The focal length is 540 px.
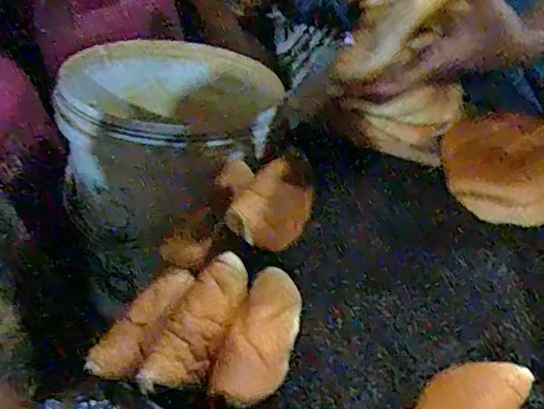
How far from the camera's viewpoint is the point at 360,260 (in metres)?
0.622

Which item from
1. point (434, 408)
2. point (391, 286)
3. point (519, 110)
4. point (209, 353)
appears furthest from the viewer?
point (519, 110)

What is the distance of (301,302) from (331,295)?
3.6 cm

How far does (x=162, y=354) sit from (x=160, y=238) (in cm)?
13.9

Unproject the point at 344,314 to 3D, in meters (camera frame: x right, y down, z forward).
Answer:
(0.078, 0.117, 0.580)

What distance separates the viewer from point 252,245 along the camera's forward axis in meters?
0.618

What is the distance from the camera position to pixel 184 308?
565 mm

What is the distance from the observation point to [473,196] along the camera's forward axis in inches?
25.36

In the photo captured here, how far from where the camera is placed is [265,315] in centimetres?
55.6

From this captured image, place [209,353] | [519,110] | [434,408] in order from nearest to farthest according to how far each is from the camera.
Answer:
[434,408]
[209,353]
[519,110]

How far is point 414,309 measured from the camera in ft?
1.929

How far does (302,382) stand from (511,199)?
322 millimetres

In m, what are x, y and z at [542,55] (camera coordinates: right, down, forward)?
(0.307, -0.169, 0.618)

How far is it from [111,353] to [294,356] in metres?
0.188

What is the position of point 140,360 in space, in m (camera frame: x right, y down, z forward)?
(-0.132, 0.157, 0.543)

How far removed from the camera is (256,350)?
1.757 feet

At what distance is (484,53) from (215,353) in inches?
17.36

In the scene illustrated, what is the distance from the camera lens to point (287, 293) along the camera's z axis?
1.875ft

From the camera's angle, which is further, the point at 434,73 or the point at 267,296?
the point at 434,73

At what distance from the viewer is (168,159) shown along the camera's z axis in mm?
664

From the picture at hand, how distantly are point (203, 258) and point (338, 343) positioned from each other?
181mm

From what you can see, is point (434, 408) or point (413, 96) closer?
point (434, 408)

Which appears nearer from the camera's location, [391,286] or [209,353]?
[209,353]
